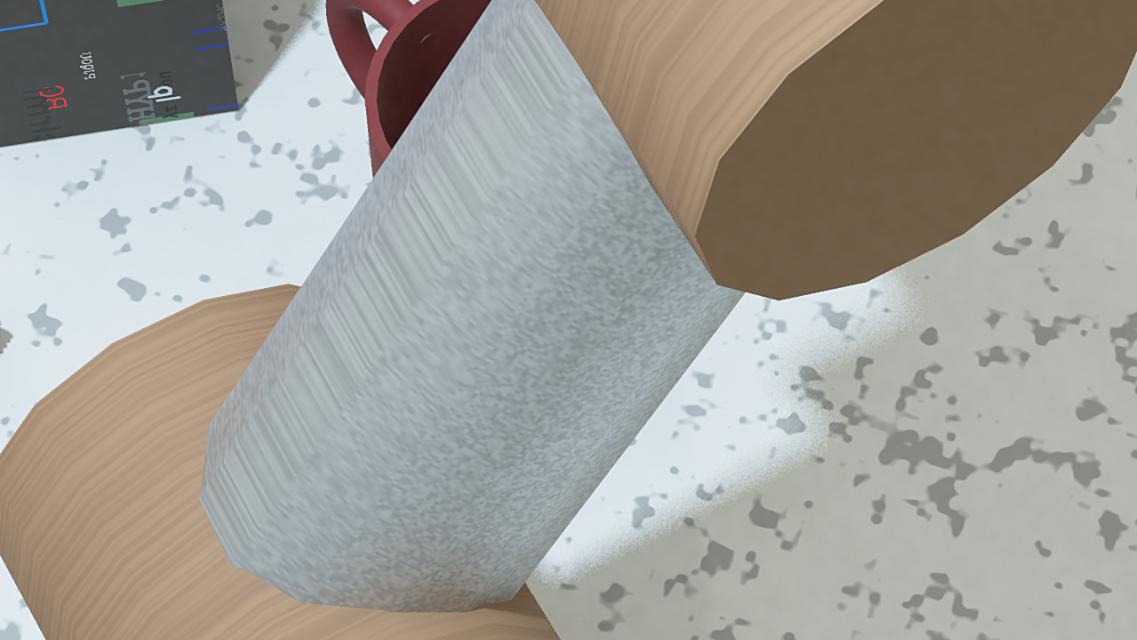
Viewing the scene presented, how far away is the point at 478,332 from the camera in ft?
2.586

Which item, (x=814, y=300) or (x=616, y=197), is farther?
(x=814, y=300)

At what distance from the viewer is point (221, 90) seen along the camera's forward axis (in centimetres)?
111.4

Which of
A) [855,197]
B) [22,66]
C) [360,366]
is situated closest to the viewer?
[855,197]

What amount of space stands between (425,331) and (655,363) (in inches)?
1.80

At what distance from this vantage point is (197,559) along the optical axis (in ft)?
2.771

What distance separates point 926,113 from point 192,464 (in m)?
0.196

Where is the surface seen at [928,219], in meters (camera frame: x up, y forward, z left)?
(0.019, 0.772, -0.069)

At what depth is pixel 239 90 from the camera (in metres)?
1.128

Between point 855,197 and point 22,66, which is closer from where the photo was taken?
point 855,197

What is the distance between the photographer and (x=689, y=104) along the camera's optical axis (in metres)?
0.717

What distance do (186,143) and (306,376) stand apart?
12.21 inches

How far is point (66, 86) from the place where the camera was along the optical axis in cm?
110.0

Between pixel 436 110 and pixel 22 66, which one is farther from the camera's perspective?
pixel 22 66

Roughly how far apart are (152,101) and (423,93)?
88 mm

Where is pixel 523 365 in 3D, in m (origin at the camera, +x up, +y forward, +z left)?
(-0.009, 0.791, 0.009)

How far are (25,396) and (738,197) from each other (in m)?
0.395

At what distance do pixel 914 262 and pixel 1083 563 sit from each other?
10.0cm

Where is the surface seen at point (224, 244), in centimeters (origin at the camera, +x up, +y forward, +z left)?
(2.0, 110.2, 9.4)

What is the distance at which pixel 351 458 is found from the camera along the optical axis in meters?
0.815

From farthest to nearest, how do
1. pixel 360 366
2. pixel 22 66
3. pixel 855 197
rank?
pixel 22 66
pixel 360 366
pixel 855 197

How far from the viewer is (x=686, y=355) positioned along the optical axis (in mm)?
805

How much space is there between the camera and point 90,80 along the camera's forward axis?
1.099 meters
